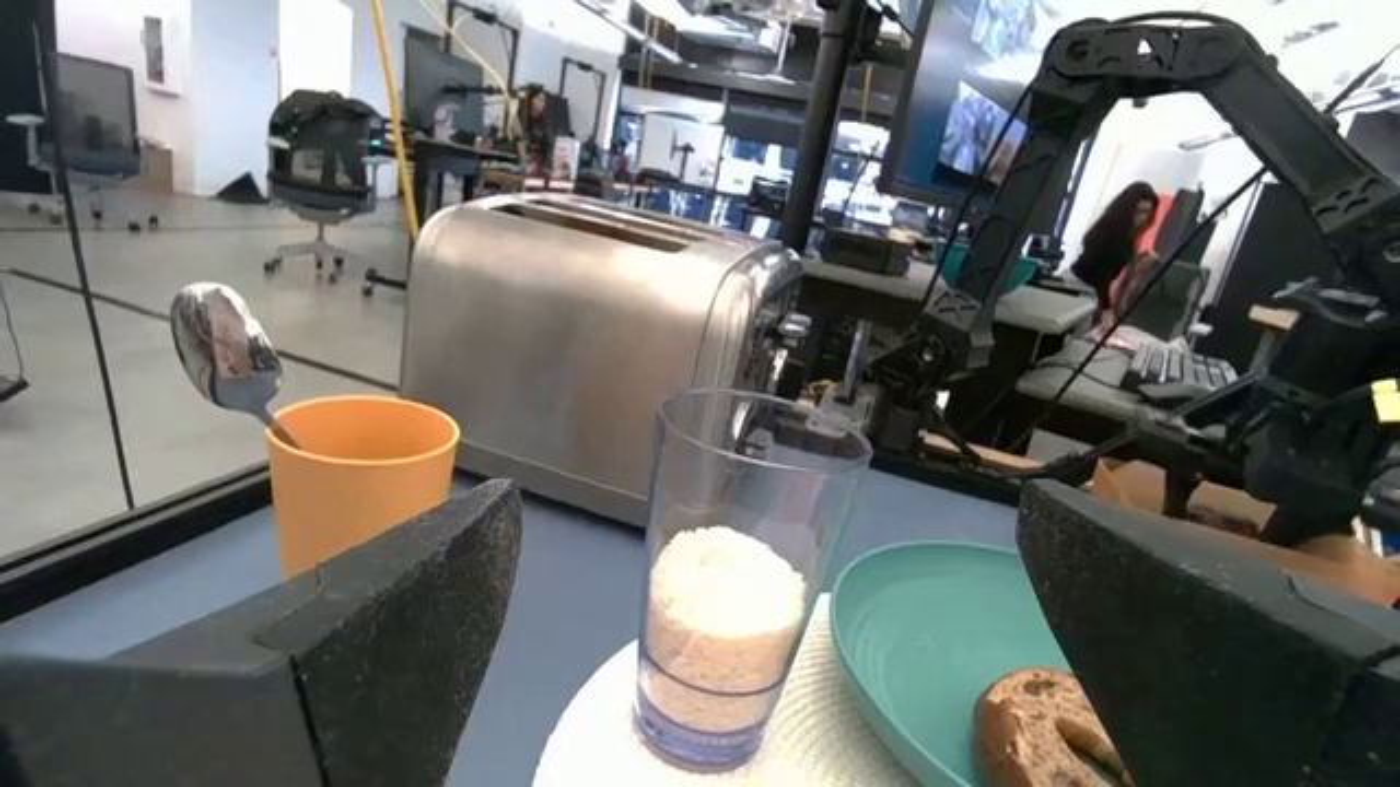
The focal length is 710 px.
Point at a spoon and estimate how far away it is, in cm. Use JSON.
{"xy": [226, 348], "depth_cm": 28.0}
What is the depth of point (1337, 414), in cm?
48.5
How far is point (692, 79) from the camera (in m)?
4.189
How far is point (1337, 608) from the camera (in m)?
0.066
